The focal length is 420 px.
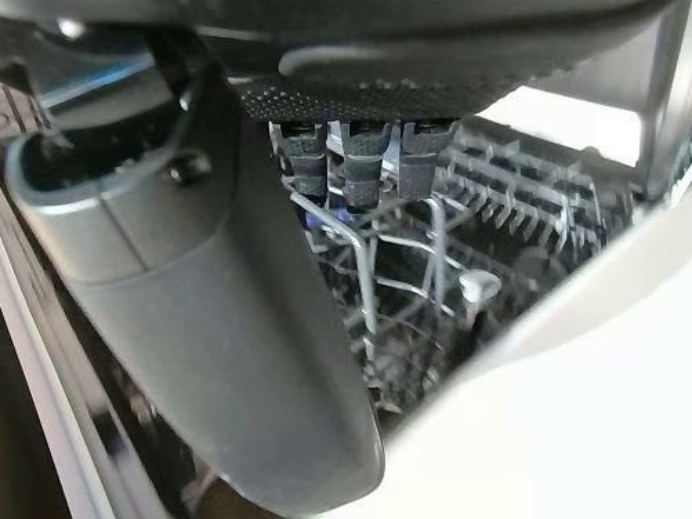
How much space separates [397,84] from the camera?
69 millimetres

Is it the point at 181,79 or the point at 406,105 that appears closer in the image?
the point at 181,79

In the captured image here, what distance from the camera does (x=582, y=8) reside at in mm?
58

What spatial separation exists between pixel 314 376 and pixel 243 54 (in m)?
0.051

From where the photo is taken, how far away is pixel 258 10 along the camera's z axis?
0.160 ft

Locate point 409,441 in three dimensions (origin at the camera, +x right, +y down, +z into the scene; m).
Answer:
(0.026, 0.076, 0.170)

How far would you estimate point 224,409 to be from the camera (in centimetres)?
6.8

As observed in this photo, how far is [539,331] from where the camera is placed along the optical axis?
241 mm

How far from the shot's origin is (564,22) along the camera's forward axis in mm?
59

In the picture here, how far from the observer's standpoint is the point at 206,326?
60 mm

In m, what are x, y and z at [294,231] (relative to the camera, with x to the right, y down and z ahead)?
(-0.009, -0.005, 0.068)

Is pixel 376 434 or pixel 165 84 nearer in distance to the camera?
pixel 165 84

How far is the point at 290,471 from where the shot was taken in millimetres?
79

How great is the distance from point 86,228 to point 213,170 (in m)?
0.017

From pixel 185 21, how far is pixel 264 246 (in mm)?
29

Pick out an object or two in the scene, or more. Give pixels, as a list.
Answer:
- wire rack (468, 264)

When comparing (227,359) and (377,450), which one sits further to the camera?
(377,450)

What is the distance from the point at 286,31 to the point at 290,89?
0.055 ft
